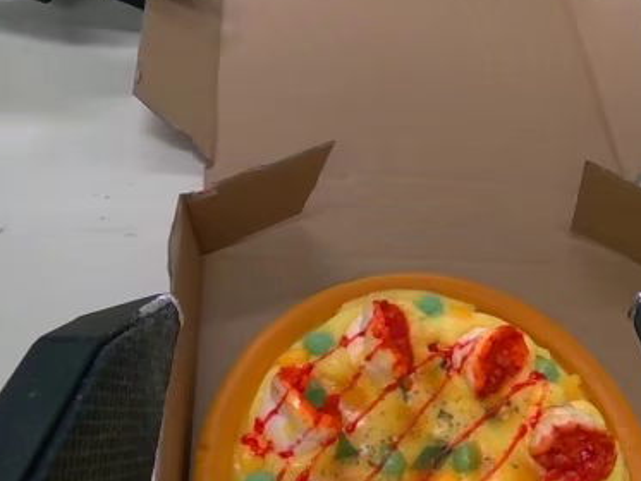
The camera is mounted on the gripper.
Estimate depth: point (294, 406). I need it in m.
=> ~0.241 m.
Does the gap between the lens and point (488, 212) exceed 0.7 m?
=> No.
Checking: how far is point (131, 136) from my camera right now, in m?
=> ~0.315 m.
